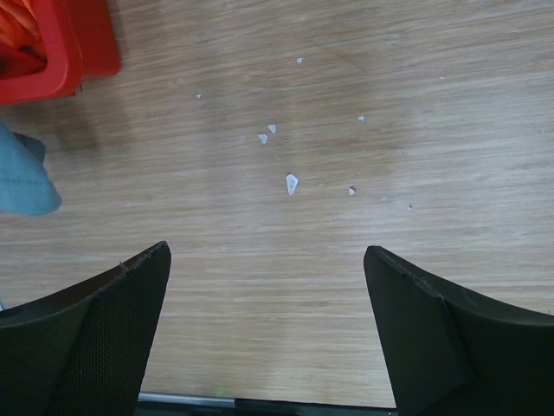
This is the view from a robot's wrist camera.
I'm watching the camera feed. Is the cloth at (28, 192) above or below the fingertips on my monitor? above
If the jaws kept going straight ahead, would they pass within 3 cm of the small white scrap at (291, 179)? nope
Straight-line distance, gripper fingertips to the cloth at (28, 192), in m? 0.175
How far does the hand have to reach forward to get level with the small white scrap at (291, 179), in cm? 10.7
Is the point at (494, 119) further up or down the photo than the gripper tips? up
